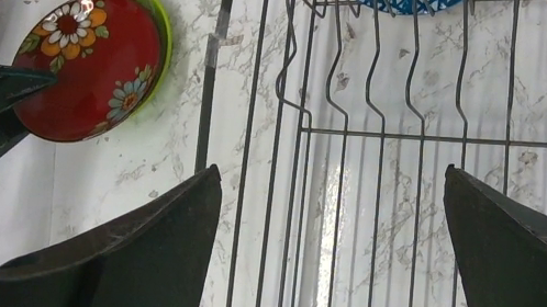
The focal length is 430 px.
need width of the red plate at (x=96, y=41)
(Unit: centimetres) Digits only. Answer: 15.9
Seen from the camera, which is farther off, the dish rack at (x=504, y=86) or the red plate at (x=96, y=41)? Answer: red plate
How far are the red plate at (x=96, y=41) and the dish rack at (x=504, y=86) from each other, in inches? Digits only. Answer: 15.6
